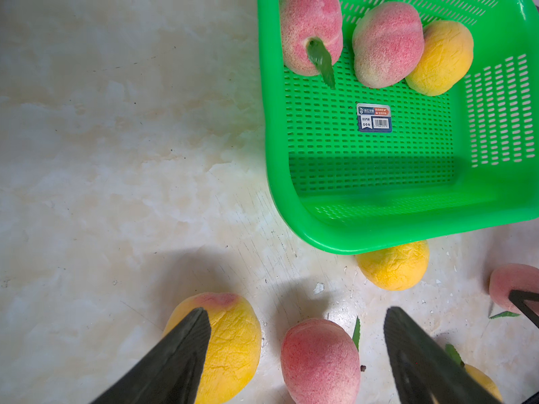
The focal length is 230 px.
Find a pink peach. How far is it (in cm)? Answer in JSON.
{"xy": [389, 34], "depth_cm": 22.4}
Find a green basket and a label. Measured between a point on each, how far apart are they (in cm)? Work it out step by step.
Green basket: pixel (461, 171), depth ≈ 34.7 cm
Label: pixel (373, 114), depth ≈ 28.8 cm
Difference in the image plane ≈ 16.8 cm
Depth difference = 34.7 − 28.8 = 5.9 cm
Straight-line distance = √(difference in the image plane² + depth difference²) = √(16.8² + 5.9²) = 17.8 cm
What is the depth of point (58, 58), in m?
0.182
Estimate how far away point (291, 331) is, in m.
0.222
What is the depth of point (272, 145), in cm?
14.8
